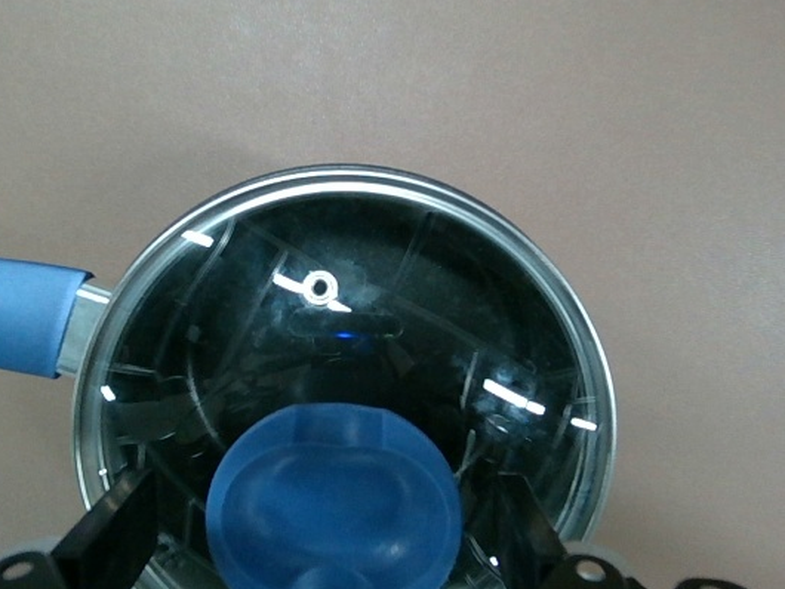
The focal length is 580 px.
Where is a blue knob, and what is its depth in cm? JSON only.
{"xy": [332, 512], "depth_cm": 13.2}
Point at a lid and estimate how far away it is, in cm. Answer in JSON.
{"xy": [345, 351], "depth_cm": 17.0}
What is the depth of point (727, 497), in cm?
27.7
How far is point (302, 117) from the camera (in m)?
0.254
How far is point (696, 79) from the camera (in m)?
0.253
